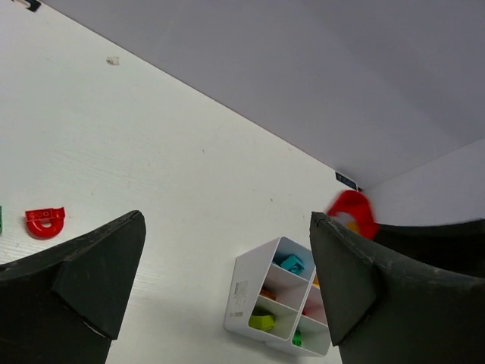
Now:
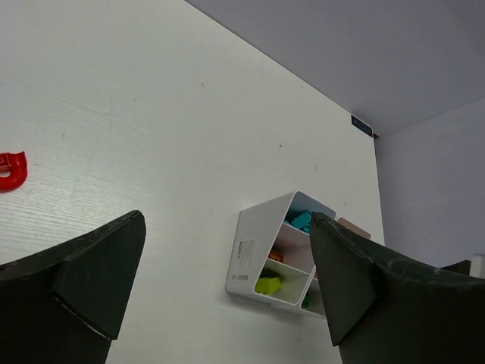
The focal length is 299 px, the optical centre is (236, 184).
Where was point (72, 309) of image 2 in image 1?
on the gripper
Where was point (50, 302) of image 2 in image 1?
on the gripper
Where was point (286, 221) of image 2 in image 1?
[274, 263]
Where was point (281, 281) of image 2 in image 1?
[274, 320]
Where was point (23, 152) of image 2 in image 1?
[63, 207]
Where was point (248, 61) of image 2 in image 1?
[242, 130]
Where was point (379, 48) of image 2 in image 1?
[350, 117]
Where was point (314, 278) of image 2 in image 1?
[303, 315]
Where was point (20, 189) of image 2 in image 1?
[58, 237]
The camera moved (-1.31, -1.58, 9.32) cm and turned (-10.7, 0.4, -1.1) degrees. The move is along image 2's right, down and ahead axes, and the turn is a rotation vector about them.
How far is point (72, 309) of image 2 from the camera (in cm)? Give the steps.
In image 1: it moves with the camera, so can't triangulate
Estimated depth: about 8.5 cm
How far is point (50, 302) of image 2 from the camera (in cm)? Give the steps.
In image 1: it moves with the camera, so can't triangulate
Estimated depth: about 7.5 cm
